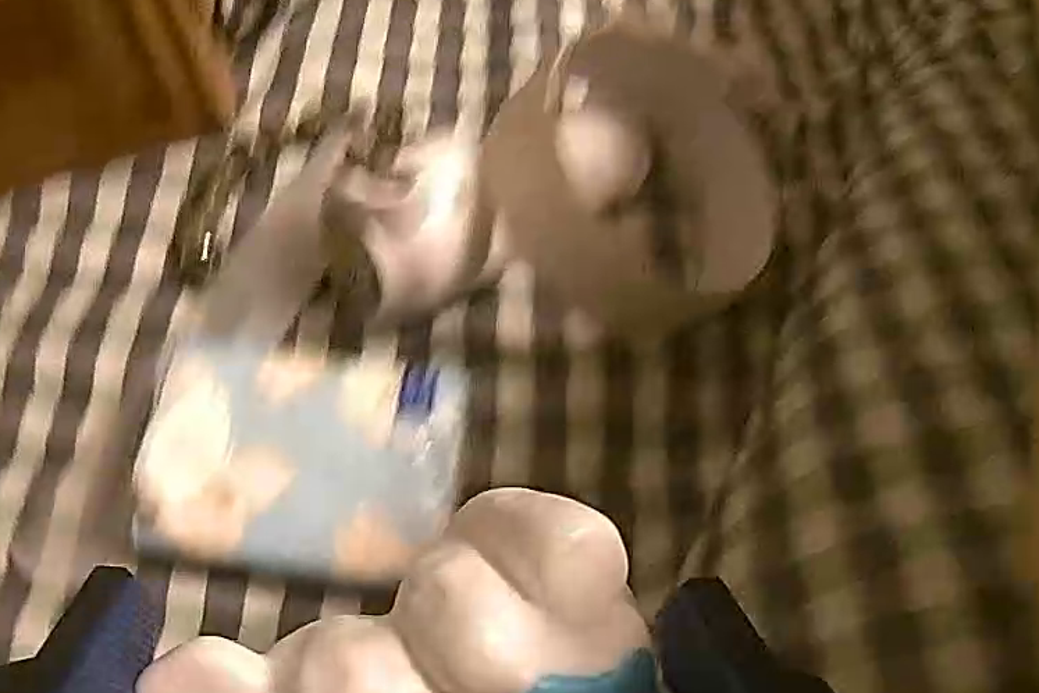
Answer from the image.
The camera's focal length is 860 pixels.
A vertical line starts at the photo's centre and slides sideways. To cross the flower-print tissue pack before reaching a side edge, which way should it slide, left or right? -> left
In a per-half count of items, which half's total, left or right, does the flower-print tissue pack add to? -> left
